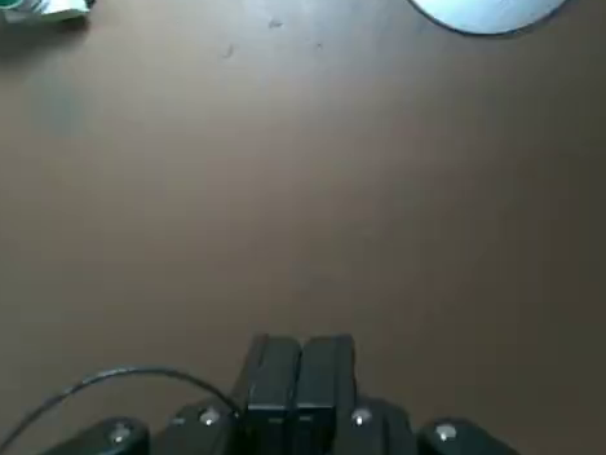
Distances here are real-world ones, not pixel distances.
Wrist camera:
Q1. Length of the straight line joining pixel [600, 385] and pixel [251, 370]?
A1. 40 cm.

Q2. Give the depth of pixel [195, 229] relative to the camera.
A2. 37 cm.

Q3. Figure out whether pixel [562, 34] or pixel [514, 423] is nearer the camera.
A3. Pixel [562, 34].

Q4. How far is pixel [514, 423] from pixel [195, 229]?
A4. 32 cm.

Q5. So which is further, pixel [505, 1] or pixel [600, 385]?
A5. Pixel [600, 385].

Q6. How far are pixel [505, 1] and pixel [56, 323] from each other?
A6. 40 cm.

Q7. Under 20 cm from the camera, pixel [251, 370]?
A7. Yes.

